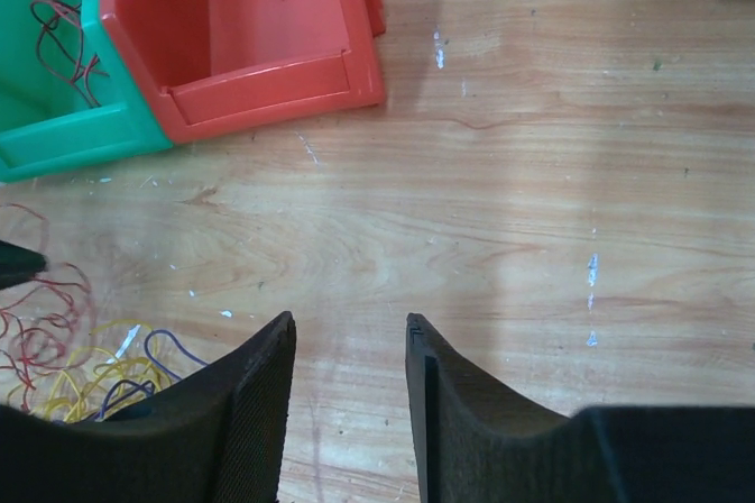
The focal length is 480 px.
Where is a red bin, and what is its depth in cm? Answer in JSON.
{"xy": [219, 90], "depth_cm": 24.0}
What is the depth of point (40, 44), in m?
0.314
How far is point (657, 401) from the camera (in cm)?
21.0
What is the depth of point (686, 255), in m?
0.216
